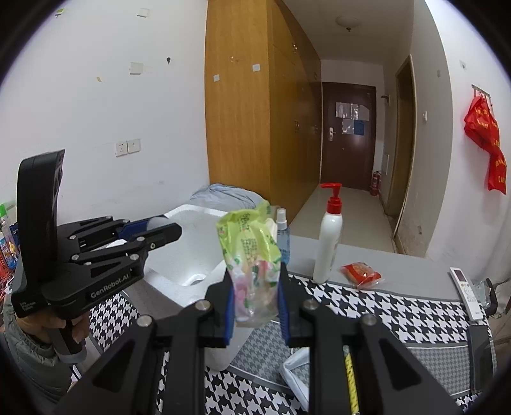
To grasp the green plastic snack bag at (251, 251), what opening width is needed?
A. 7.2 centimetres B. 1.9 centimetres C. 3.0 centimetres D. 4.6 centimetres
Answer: C
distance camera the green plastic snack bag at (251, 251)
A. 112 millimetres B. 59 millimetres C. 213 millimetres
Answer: A
